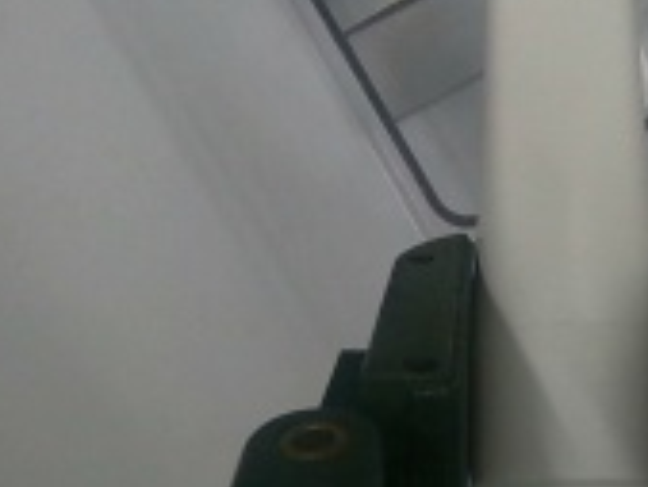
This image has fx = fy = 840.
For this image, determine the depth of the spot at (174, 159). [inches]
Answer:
The estimated depth of the spot at (174, 159) from the camera is 9.5 in.
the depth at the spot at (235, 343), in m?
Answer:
The depth of the spot at (235, 343) is 0.235 m.
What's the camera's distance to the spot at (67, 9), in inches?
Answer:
The spot at (67, 9) has a depth from the camera of 9.8 in.
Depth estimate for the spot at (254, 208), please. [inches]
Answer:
In this image, the depth of the spot at (254, 208) is roughly 9.4 in.
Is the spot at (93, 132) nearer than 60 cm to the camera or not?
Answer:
yes
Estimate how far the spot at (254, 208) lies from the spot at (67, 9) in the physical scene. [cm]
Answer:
distance from the spot at (67, 9) to the spot at (254, 208) is roughly 7.7 cm
